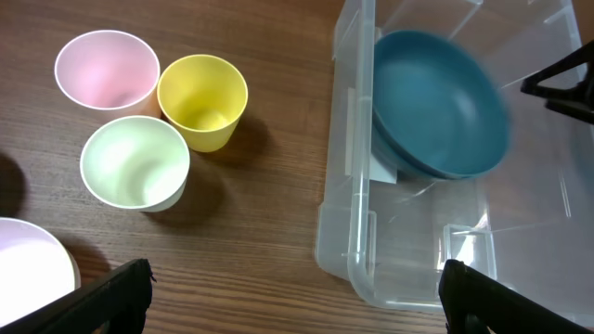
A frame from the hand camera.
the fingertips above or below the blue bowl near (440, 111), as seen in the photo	below
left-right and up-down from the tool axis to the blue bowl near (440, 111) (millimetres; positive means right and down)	[196, 40]
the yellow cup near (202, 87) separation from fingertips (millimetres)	264
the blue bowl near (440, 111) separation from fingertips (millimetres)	389
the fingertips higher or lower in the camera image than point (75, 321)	higher
